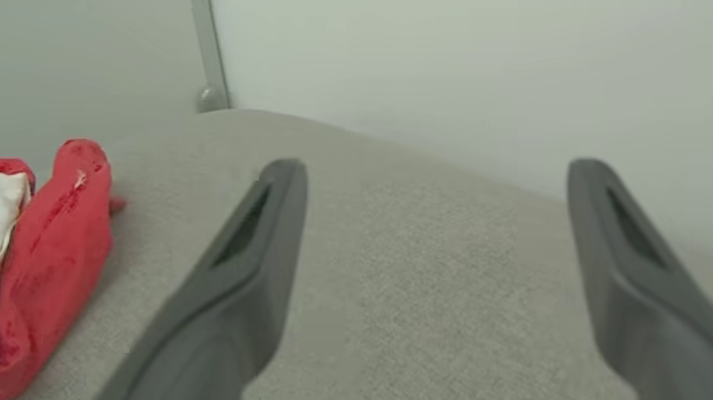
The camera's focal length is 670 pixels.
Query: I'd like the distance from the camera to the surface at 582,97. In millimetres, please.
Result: 617 millimetres
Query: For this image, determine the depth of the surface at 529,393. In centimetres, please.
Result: 32 centimetres
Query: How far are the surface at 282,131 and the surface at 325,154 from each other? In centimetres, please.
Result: 8 centimetres
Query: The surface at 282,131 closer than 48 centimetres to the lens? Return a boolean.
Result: False
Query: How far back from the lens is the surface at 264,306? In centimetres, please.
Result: 9 centimetres
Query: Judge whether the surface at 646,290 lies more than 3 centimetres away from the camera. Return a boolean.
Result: True
